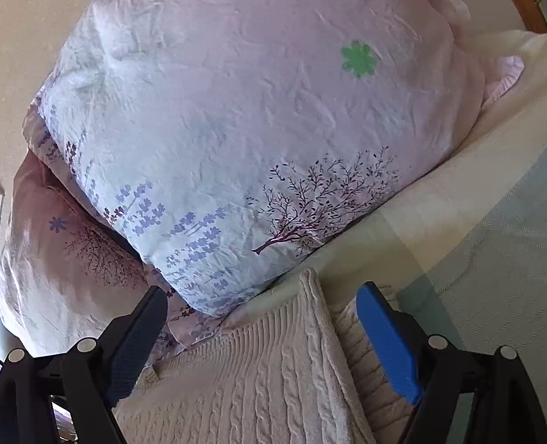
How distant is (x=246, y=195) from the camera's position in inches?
8.14

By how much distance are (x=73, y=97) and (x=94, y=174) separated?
8.9 centimetres

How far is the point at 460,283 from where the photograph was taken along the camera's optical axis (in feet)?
0.450

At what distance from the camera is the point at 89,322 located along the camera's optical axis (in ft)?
0.993

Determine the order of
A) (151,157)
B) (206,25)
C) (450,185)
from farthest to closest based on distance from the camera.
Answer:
(151,157)
(450,185)
(206,25)

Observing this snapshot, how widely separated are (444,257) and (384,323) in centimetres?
10.0

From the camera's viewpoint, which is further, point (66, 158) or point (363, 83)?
point (66, 158)

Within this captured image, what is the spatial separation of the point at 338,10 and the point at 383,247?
6.66 inches

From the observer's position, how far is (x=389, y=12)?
0.431 feet

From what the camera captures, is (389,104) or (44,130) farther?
(44,130)

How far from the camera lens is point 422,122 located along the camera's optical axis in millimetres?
167

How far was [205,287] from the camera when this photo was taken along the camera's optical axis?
28.6 centimetres

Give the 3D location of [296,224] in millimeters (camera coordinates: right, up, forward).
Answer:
(19, -2, 227)

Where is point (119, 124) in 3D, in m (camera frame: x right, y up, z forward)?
(-0.129, 0.081, 0.197)

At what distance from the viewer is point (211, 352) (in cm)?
28.2

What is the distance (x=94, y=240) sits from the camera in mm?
315

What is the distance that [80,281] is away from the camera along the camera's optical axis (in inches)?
11.24

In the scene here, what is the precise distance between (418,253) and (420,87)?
0.374 ft

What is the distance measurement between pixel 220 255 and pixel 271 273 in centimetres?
5.1

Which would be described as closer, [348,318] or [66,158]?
[348,318]

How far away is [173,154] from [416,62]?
188 millimetres

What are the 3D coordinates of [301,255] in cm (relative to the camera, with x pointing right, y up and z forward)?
(2.6, -3.1, 25.3)

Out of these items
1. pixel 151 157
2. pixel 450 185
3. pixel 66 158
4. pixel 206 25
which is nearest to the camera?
pixel 206 25
